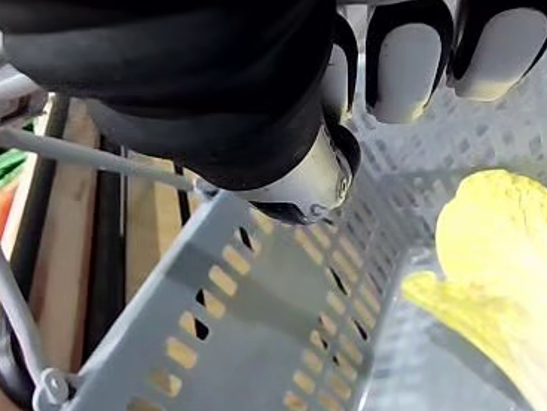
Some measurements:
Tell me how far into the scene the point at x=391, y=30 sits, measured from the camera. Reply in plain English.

About 9.3cm.

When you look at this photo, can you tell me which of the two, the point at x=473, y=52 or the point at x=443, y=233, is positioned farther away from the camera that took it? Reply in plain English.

It would be the point at x=443, y=233.

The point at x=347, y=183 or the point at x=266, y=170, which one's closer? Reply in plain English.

Pretty sure it's the point at x=266, y=170.

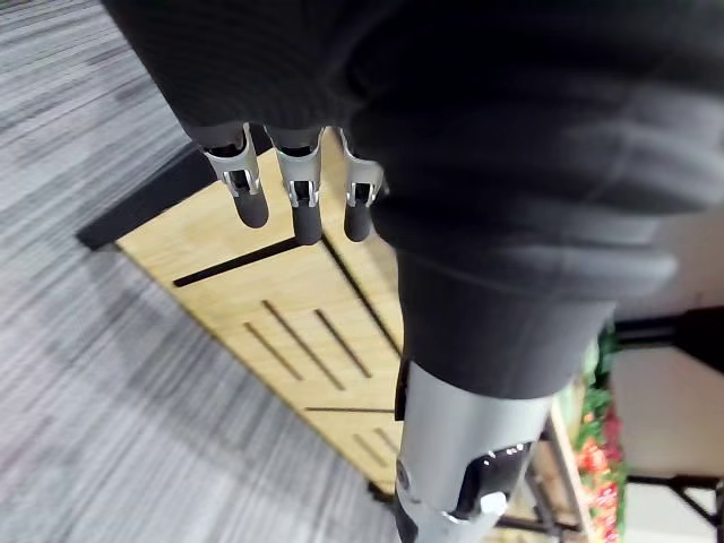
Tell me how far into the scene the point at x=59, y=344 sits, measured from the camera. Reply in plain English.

About 57.1cm.

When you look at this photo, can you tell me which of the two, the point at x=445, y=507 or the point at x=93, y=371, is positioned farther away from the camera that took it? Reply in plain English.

It would be the point at x=93, y=371.

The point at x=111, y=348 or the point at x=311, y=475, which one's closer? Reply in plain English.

Pretty sure it's the point at x=111, y=348.

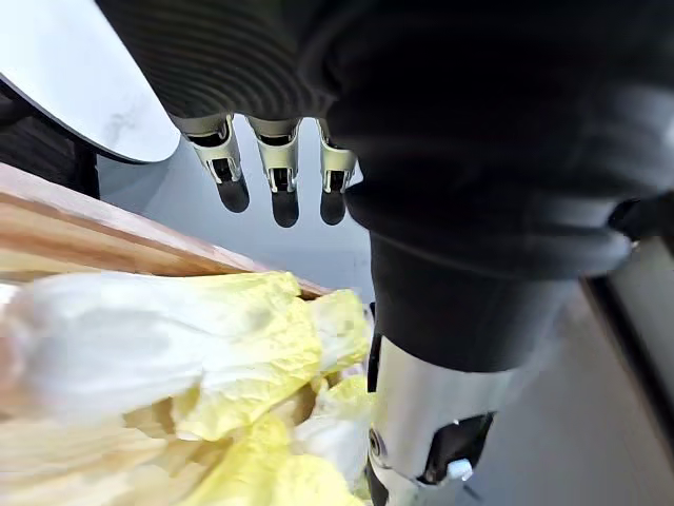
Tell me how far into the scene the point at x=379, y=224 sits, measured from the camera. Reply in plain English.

About 6.2cm.

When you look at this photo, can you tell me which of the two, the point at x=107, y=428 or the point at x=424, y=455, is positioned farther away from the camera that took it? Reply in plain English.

It would be the point at x=107, y=428.

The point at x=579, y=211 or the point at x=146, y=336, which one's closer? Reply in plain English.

Pretty sure it's the point at x=579, y=211.

